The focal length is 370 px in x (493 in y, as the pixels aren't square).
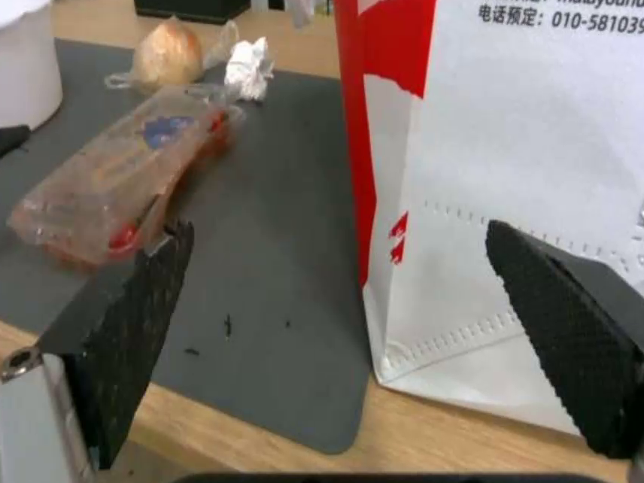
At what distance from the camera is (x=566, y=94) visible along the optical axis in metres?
0.135

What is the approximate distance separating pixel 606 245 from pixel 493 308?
49mm

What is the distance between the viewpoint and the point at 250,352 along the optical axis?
9.46 inches

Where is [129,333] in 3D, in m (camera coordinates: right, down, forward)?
(-0.046, 0.017, 0.087)

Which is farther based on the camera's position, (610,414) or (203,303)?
(203,303)

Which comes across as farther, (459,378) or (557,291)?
(459,378)

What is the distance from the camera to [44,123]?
427 millimetres

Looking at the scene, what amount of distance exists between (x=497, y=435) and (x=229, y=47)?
0.549 metres

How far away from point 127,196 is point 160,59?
0.223 metres

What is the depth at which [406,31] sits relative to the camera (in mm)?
152

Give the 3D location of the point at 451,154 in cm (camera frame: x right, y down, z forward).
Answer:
(5.6, -2.8, 15.9)

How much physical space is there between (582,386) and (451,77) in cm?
9.7

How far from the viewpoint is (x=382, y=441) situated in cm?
20.5

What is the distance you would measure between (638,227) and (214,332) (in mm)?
230

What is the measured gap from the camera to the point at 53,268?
284 mm

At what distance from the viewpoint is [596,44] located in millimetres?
127

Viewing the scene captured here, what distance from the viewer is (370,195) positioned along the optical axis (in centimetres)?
20.2

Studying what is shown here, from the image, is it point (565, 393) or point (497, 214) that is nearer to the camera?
point (565, 393)

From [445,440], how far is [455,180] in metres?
0.113

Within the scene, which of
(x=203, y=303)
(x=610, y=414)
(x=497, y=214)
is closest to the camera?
(x=610, y=414)

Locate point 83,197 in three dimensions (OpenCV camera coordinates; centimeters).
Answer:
(-19.5, -2.7, 29.3)

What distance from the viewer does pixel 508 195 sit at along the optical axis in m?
0.156

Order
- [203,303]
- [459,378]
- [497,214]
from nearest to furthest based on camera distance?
[497,214] < [459,378] < [203,303]
